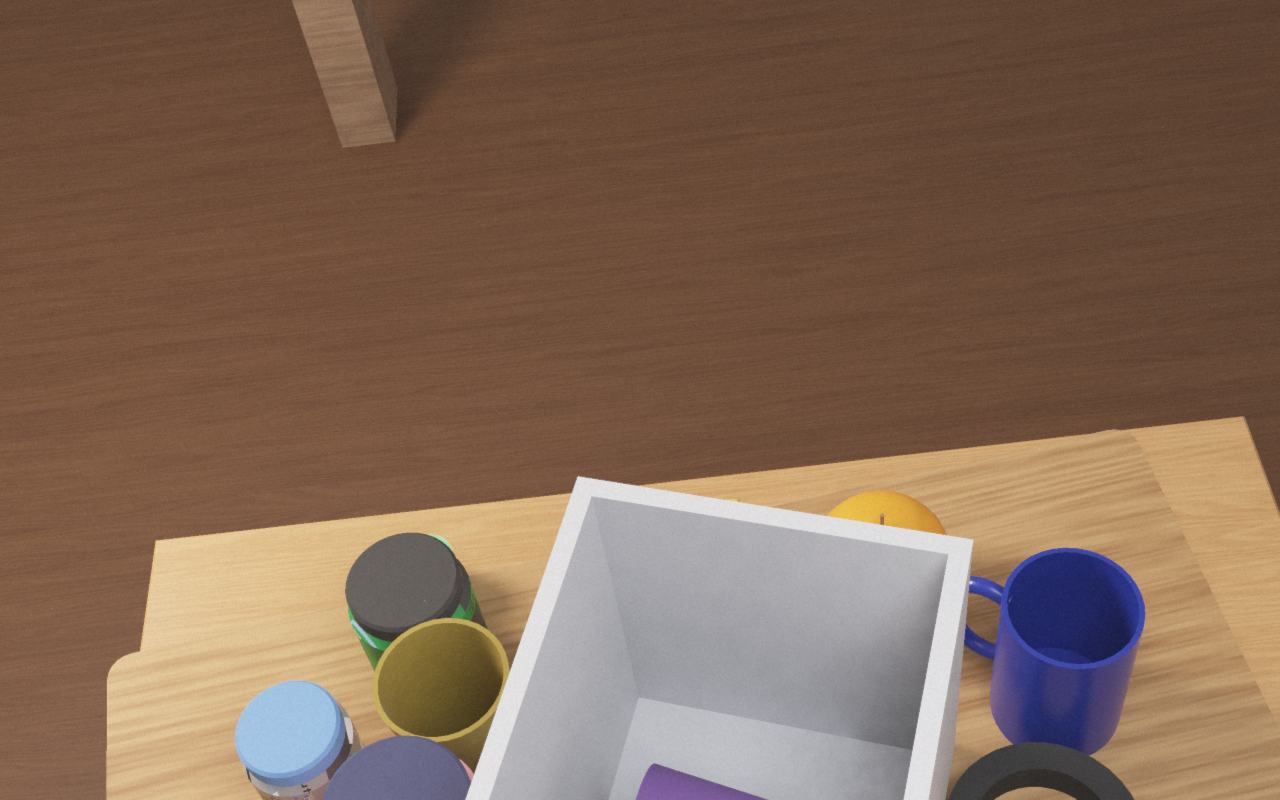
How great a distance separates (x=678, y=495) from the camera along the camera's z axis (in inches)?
32.55

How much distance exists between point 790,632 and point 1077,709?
0.16 metres

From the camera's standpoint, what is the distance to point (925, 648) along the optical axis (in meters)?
0.86

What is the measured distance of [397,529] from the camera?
1103 millimetres

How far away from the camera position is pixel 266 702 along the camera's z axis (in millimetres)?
922

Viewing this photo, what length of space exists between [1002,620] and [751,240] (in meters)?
1.49

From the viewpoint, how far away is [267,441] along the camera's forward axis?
7.269 feet

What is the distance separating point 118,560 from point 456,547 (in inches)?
46.29

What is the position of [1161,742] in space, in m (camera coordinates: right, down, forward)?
(0.301, 0.198, 0.952)

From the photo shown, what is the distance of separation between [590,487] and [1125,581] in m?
0.30

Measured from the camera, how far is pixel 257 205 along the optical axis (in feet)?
8.20

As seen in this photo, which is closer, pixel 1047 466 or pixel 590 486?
pixel 590 486

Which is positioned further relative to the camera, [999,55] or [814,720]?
[999,55]

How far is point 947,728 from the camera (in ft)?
2.68

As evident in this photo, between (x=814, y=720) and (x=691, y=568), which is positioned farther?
(x=814, y=720)

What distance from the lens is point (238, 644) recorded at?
41.76 inches

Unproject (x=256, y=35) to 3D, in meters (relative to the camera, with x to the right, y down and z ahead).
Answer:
(-0.640, -0.609, 2.752)
